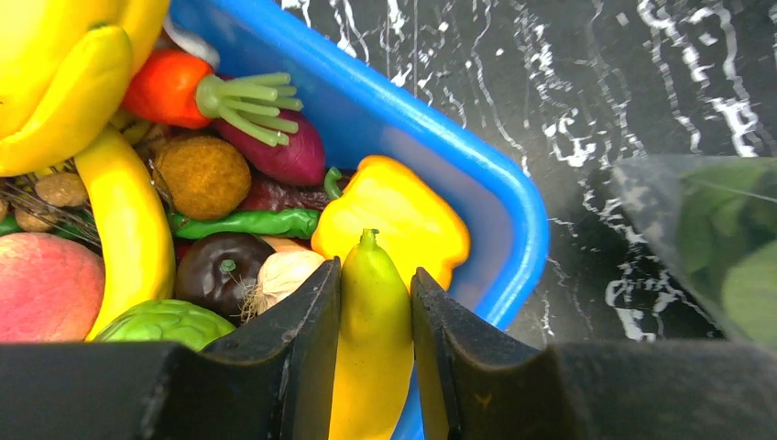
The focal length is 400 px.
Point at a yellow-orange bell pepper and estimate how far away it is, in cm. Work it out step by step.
Pixel: (404, 206)
Edges: (341, 196), (452, 270)
Apparent size = sqrt((452 - 341)^2 + (270 - 196)^2) = 133 px
Physical size ≈ 7.4 cm
Depth = focal length * physical size / apparent size = 400 * 7.4 / 133 = 22.3 cm
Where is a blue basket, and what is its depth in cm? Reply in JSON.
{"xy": [476, 179], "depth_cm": 18.5}
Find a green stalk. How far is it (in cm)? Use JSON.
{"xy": [212, 96], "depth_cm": 21.3}
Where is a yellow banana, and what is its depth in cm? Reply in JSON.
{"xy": [371, 353], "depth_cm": 13.1}
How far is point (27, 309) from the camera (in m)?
0.190
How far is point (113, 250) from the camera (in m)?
0.213
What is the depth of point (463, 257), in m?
0.221
